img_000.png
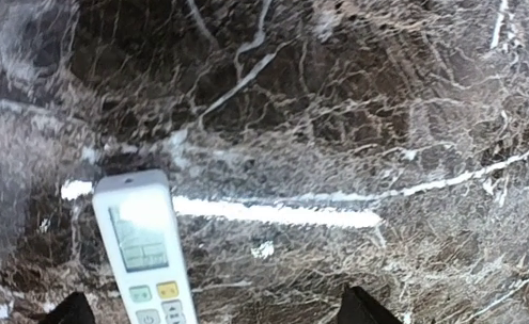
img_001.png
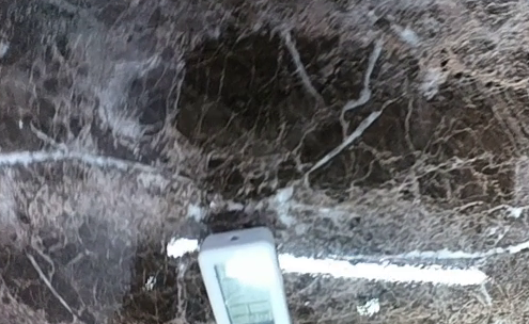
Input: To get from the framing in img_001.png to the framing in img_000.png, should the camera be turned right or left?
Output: right
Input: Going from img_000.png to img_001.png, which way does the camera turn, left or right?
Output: left
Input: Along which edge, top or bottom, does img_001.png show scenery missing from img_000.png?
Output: top
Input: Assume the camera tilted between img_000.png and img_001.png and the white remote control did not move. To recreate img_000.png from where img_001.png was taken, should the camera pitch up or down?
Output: down
